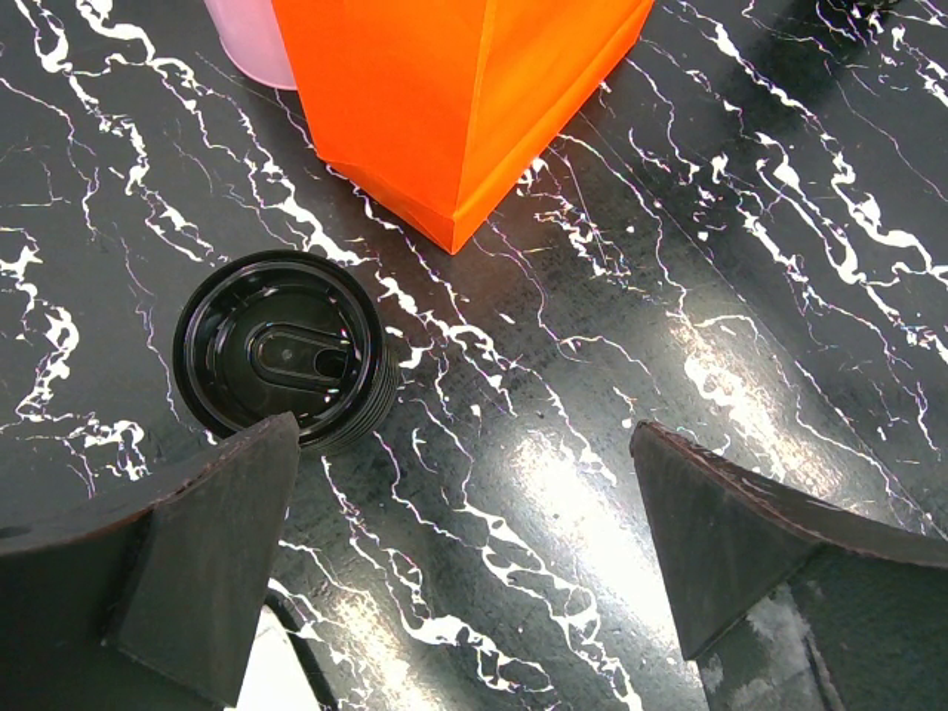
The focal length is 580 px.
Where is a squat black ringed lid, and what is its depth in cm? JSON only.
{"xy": [277, 334], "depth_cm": 26.7}
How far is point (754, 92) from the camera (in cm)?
40.6
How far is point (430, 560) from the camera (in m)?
0.32
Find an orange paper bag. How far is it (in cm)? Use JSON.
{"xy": [433, 97], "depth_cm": 22.6}
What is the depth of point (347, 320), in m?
0.26
